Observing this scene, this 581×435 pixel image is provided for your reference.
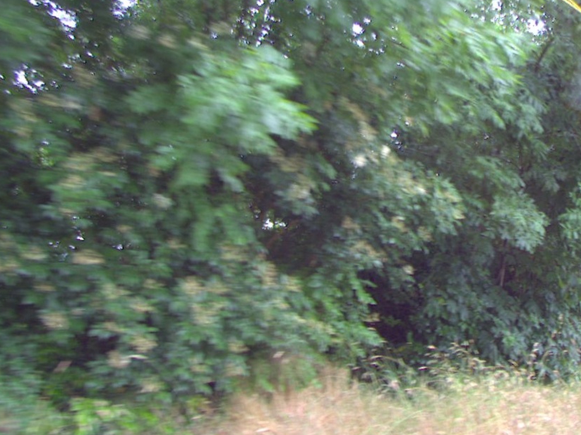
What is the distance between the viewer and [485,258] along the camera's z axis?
26.0 ft

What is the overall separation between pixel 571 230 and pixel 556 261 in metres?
2.10

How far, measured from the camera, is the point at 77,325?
13.4 feet

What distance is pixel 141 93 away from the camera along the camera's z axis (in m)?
3.91

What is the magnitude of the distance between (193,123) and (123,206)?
123 centimetres

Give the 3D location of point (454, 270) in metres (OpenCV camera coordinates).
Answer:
(1.69, 0.53, 7.18)

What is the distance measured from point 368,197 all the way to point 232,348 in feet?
5.16

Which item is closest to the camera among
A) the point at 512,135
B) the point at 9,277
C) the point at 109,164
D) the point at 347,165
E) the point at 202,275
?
the point at 109,164

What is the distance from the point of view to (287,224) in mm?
6034

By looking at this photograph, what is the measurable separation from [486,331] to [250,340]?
3.63 meters

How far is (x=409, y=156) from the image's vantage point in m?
7.07

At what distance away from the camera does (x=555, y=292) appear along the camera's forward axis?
8092 millimetres

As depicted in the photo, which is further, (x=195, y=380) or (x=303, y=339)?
(x=195, y=380)

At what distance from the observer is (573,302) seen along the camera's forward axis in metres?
8.81

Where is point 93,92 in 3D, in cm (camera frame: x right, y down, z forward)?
(-109, -67, 400)

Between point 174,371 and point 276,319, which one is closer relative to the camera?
point 174,371

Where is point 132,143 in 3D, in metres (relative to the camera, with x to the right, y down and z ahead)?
(-0.90, -0.40, 4.08)

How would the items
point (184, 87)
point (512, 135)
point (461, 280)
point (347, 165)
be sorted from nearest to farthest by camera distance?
point (184, 87)
point (347, 165)
point (512, 135)
point (461, 280)

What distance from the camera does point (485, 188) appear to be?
6.74 meters

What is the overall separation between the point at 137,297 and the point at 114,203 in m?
0.60

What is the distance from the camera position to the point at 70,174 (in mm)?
3778

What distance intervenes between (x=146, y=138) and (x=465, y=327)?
4.87 m

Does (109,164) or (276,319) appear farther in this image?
(276,319)
